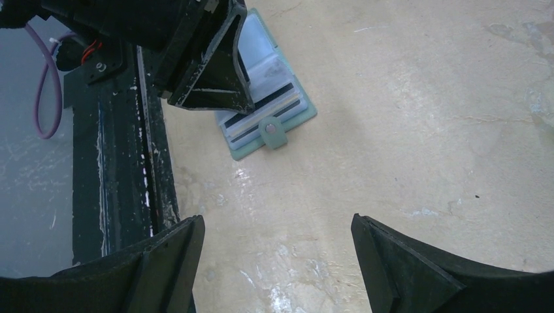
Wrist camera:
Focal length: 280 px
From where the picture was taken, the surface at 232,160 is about 0.32 m away.
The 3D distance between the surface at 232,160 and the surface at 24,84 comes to 0.43 m.
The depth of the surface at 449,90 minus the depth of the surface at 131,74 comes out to -0.14 m.
